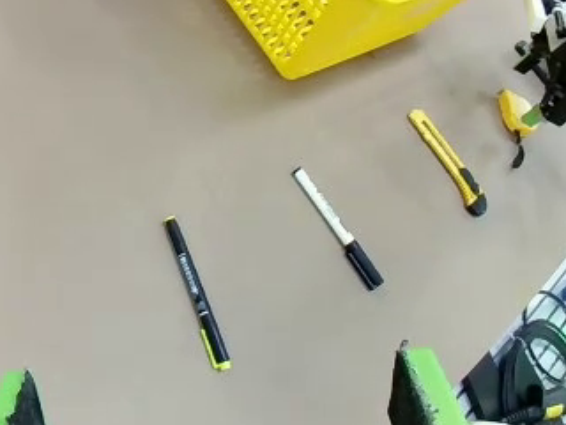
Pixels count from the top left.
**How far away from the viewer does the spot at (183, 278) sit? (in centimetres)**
about 52 centimetres

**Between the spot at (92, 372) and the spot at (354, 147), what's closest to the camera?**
the spot at (92, 372)

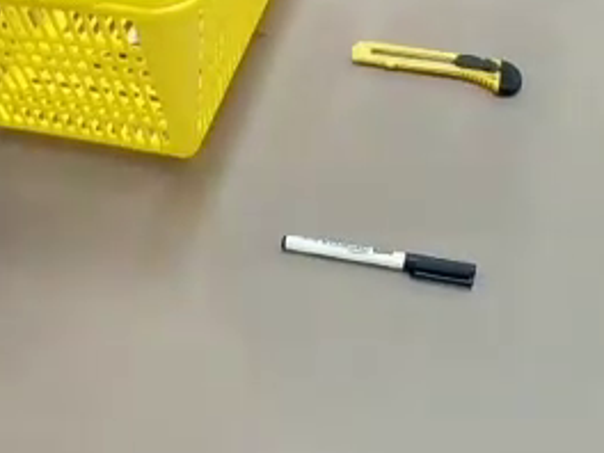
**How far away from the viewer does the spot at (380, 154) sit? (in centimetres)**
about 64 centimetres

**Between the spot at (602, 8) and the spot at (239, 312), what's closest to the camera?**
the spot at (239, 312)

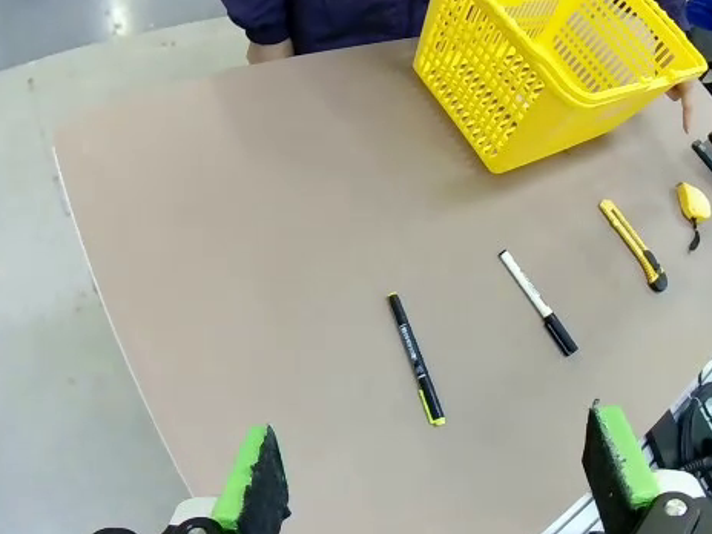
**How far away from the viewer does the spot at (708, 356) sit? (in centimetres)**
about 64 centimetres

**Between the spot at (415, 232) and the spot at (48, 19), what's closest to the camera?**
the spot at (415, 232)

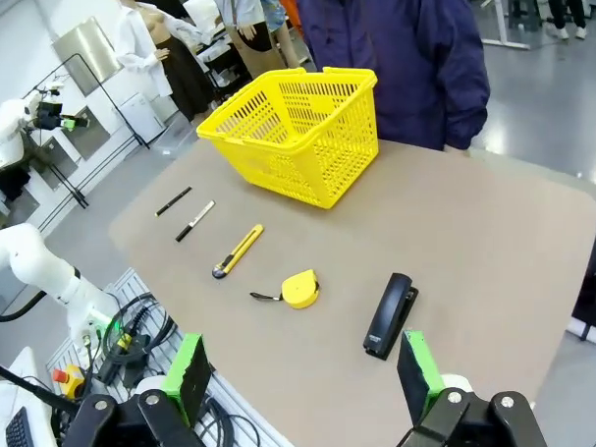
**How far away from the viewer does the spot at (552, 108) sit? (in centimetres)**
about 189 centimetres

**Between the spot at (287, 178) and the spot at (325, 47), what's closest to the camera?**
the spot at (287, 178)

